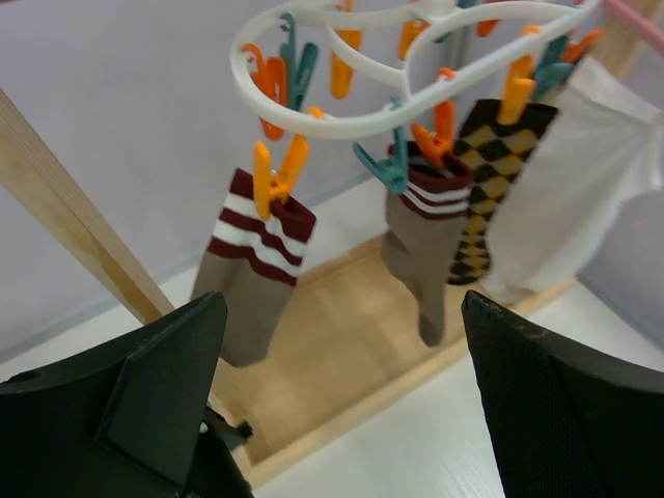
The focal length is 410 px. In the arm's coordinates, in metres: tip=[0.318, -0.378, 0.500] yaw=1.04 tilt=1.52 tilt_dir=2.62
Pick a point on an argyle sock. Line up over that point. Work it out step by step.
Argyle sock: at (488, 186)
Going straight down, the gripper lands at: (352, 484)
Offset right in the image ~ 0.135 m
Offset up in the image ~ 0.210 m
Image right, in the arm's axes = (cos(yaw), sin(yaw)) = (cos(1.04), sin(1.04)) = (0.506, 0.862)
Image up, in the arm's axes = (-sin(yaw), cos(yaw)) = (-0.862, 0.506)
Move = offset right * image right + offset up * image up = 0.135 * (0.506, 0.862) + 0.210 * (-0.862, 0.506) = (-0.113, 0.223) m
New position = tip + move = (0.318, -0.378) + (-0.113, 0.223) = (0.205, -0.155) m
Distance to move = sqrt((-0.113)**2 + 0.223**2) = 0.250 m
Lined up already (within 0.02 m)? 0.250 >= 0.02, so no
